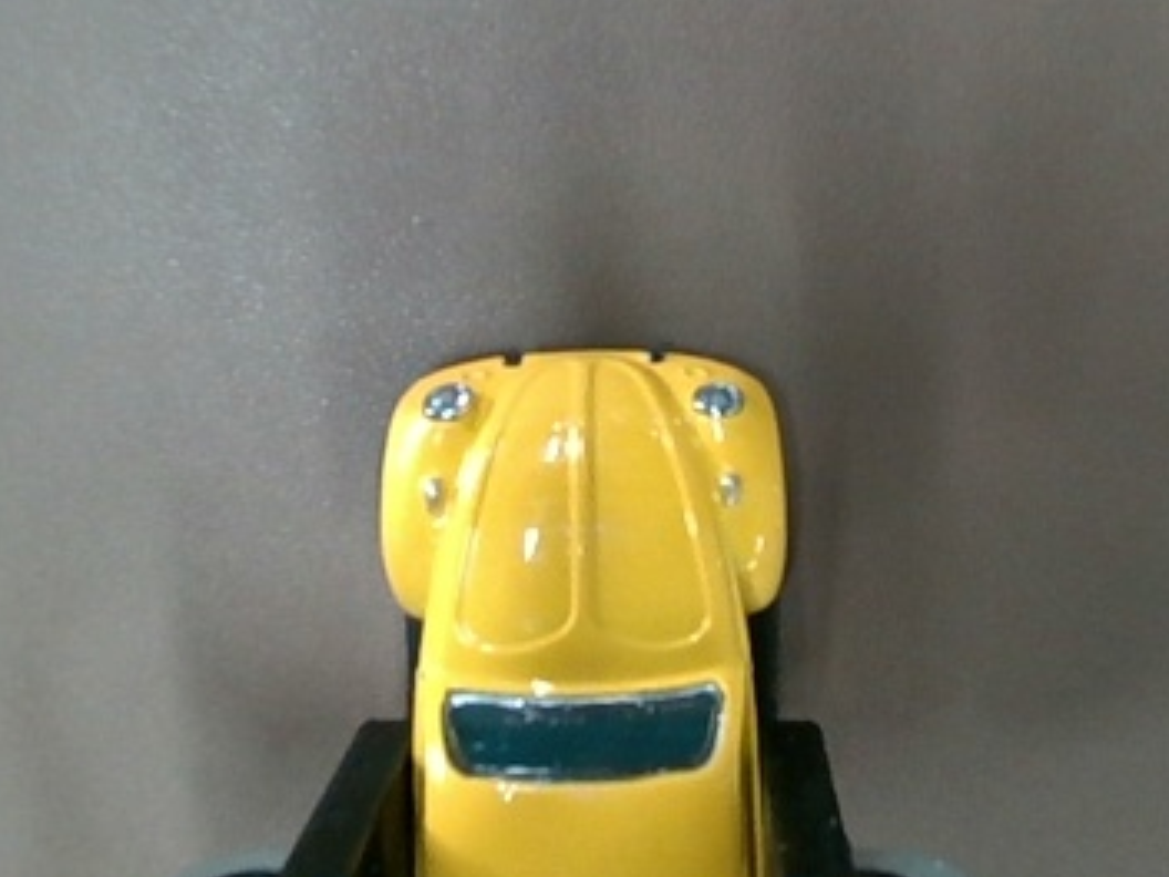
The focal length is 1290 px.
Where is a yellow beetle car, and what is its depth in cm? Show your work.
Location: (579, 496)
Opposite edges: (413, 717), (755, 717)
Span in the image = 755 - 413 = 342 px
Physical span ≈ 3.6 cm
Distance = focal length * physical span / span in the image = 1290 * 3.6 / 342 = 13.6 cm
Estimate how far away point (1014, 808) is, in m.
0.169
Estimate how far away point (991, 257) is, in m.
0.164
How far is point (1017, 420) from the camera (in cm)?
16.6
